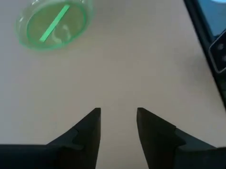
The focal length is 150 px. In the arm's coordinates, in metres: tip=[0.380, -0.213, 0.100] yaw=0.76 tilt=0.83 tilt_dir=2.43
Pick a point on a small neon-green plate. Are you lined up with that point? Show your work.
Small neon-green plate: at (54, 24)
Going straight down, the gripper lands at: (120, 138)
Gap right in the image ≈ -0.124 m
Gap up in the image ≈ 0.222 m
Image right, in the arm's axes = (cos(yaw), sin(yaw)) = (cos(0.76), sin(0.76)) = (0.725, 0.689)
Image up, in the arm's axes = (-sin(yaw), cos(yaw)) = (-0.689, 0.725)
Move = gap right · image right + gap up · image up = -0.124 · (0.725, 0.689) + 0.222 · (-0.689, 0.725) = (-0.243, 0.076) m
Goal = tip + move = (0.380, -0.213) + (-0.243, 0.076) = (0.137, -0.137) m
Length of the move = √((-0.243)² + 0.076²) = 0.255 m
Lined up (within 0.02 m)? 0.255 ≥ 0.02, so no
